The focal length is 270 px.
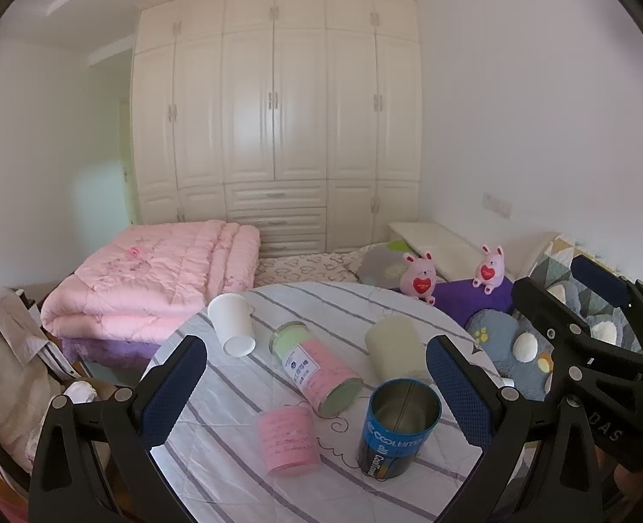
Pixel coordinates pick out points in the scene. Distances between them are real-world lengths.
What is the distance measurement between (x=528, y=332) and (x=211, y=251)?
4.397ft

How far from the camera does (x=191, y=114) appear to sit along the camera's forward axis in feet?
5.238

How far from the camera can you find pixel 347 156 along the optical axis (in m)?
1.911

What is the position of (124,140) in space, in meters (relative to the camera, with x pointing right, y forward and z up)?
(-2.444, 2.375, 1.516)

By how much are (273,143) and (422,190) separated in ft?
4.051

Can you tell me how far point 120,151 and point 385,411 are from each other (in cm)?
364.7

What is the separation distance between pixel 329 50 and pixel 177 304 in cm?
196.9

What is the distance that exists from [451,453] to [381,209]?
2035 millimetres

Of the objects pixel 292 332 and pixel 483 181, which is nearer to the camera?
pixel 292 332

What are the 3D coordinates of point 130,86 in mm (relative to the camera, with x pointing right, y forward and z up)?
(-1544, 1374, 1425)

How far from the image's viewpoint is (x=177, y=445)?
0.225m

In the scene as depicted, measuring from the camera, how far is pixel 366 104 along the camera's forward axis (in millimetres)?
1753

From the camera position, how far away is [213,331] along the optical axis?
1.418 feet

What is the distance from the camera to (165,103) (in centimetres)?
151.1

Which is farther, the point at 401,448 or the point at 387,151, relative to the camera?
the point at 387,151

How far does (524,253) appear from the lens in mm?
1020

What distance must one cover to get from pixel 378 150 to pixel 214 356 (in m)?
1.944

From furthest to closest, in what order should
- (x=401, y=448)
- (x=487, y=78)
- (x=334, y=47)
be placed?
(x=334, y=47), (x=487, y=78), (x=401, y=448)

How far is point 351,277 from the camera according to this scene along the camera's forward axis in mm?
1479

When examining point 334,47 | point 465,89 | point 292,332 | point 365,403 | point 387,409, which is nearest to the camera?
point 387,409

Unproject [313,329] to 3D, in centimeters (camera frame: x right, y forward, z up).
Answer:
(-1.3, 45.0, -11.7)

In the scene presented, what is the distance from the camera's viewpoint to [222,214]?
6.412ft

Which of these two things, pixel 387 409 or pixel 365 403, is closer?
pixel 387 409
